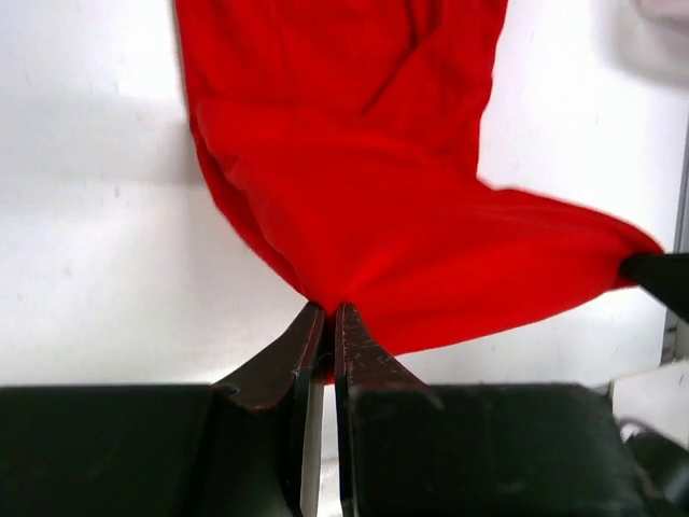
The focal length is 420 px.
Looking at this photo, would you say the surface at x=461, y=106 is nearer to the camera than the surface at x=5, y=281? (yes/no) No.
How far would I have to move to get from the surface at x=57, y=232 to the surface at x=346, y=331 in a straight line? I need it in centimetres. 22 cm.
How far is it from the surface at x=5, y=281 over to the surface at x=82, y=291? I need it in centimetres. 4 cm.
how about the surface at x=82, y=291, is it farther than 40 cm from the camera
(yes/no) No.
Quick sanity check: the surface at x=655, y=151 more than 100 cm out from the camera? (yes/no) No.
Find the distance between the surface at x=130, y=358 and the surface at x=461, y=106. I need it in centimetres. 31 cm.
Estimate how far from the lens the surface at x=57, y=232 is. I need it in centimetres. 25 cm.
